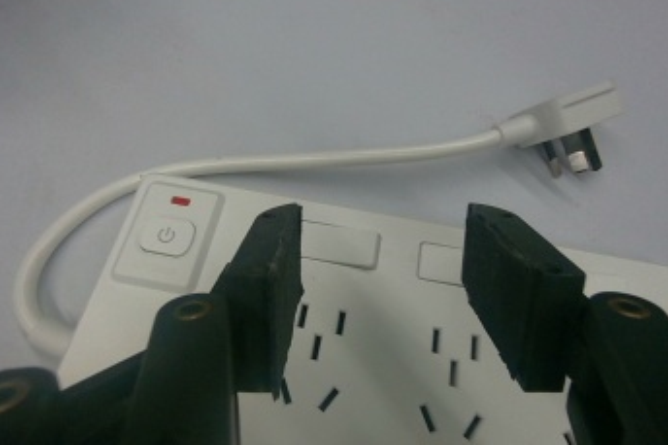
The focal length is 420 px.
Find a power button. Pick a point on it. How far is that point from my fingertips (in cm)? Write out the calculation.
Where the fingertips would meet: at (378, 236), depth ≈ 11.2 cm
Power button: at (166, 238), depth ≈ 14.5 cm
Ahead = object depth - fingertip depth = 14.5 - 11.2 = 3.3 cm
Right of the fingertips ≈ -7.1 cm
Down from the fingertips ≈ 0.3 cm
Total distance = sqrt(ahead^2 + right^2 + down^2) = sqrt(3.3^2 + (-7.1)^2 + 0.3^2) = 7.8 cm
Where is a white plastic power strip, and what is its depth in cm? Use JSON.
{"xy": [399, 379], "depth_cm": 13.2}
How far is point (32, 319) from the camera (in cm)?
14.7
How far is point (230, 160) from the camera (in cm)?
18.1
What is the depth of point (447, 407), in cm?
12.9
